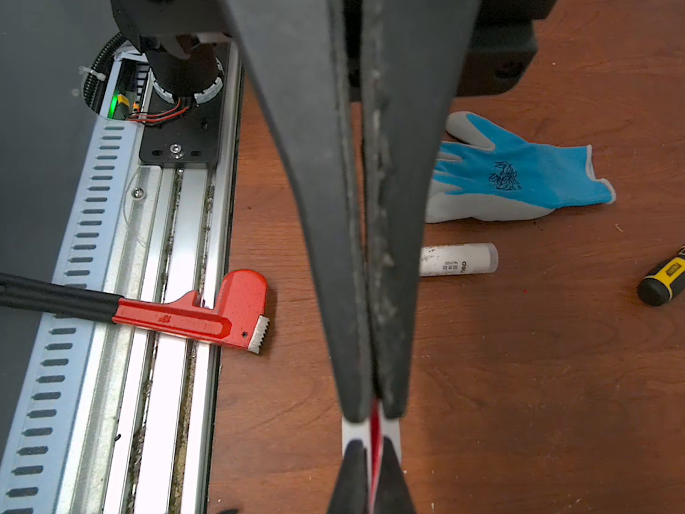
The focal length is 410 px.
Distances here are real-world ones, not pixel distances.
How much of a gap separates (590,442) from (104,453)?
1.196 feet

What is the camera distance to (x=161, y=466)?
304mm

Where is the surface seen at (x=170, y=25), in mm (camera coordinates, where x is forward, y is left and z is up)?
(87, 37, 47)

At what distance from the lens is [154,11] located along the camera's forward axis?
0.274 ft

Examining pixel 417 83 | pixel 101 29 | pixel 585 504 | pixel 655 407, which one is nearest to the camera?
pixel 417 83

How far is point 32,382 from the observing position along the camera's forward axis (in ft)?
1.046

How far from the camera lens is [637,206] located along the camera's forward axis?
415mm

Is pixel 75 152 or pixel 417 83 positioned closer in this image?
pixel 417 83

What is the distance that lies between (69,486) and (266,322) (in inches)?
6.28

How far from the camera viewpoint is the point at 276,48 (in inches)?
2.09

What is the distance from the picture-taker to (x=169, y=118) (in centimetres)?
40.4

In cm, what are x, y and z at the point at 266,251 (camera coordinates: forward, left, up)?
(37.2, 6.7, 0.6)

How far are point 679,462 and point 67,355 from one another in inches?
19.10

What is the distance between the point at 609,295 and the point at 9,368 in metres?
0.503

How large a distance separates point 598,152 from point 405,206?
19.22 inches

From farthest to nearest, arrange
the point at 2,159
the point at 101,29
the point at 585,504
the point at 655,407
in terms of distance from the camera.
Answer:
the point at 101,29, the point at 2,159, the point at 655,407, the point at 585,504

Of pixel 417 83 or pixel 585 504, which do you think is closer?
pixel 417 83

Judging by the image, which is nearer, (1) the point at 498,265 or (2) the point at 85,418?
(2) the point at 85,418

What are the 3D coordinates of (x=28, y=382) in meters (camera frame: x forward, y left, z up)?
(0.318, 0.228, -0.084)

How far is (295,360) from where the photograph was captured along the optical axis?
1.104 ft

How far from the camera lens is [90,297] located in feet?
1.074

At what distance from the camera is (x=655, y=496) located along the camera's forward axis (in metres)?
0.311

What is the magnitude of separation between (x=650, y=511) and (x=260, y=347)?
32.1 centimetres
